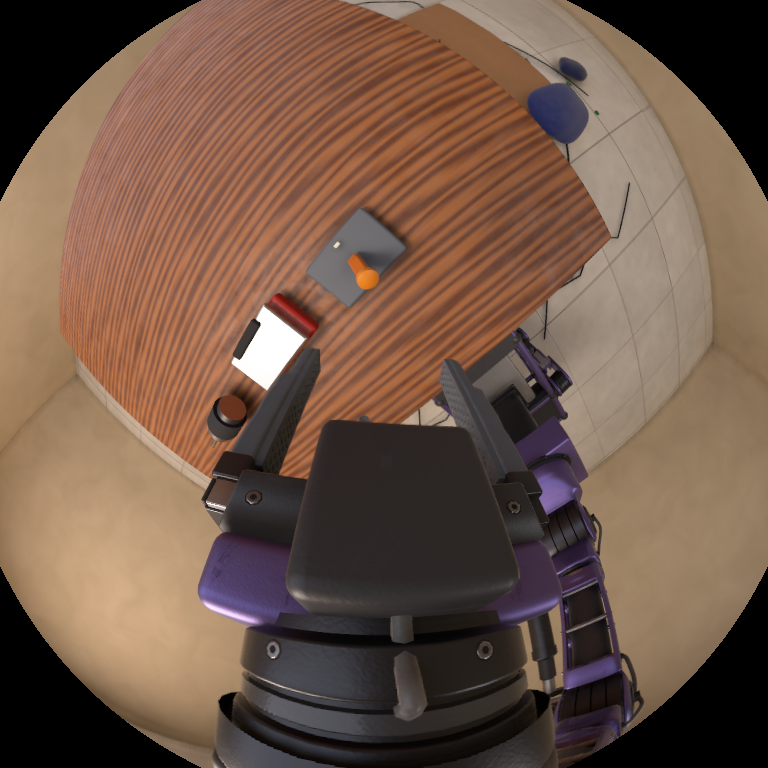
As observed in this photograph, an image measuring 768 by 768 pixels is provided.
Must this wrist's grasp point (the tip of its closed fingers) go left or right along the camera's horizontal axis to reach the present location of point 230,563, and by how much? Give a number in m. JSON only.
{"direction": "left", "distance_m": 0.030}

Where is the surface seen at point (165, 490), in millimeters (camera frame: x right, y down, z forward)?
(-2217, 1080, 1767)

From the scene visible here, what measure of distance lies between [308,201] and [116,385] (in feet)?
2.84

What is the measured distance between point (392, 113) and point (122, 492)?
10.210 feet

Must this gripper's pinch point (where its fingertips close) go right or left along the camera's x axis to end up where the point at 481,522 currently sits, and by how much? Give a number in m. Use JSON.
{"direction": "right", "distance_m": 0.016}

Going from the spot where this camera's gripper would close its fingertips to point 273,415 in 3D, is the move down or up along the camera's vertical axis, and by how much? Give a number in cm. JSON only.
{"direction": "down", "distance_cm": 2.6}

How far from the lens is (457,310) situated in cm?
42.6

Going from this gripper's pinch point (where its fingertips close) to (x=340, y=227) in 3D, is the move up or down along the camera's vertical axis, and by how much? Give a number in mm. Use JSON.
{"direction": "up", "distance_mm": 238}

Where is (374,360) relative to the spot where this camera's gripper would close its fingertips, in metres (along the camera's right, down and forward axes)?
(-0.016, -0.032, 0.314)

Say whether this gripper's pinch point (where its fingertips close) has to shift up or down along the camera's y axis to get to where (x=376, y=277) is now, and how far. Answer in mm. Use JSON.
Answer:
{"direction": "up", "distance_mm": 128}

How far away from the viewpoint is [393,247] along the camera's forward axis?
35.3 centimetres

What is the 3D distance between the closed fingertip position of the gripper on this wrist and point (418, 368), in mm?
329

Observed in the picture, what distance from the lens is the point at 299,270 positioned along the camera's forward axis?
39.1 cm

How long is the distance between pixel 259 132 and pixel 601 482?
3.10 metres

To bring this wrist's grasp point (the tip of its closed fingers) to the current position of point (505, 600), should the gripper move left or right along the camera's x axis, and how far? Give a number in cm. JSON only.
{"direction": "right", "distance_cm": 2.6}

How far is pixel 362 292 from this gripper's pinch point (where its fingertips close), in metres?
0.26

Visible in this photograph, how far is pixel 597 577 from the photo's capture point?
20.4cm

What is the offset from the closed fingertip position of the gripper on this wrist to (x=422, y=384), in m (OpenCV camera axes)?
(0.079, 0.014, 0.341)

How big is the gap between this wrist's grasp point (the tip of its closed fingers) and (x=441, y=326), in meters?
0.31

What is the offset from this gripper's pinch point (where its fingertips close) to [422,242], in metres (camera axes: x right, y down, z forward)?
(0.064, -0.215, 0.198)
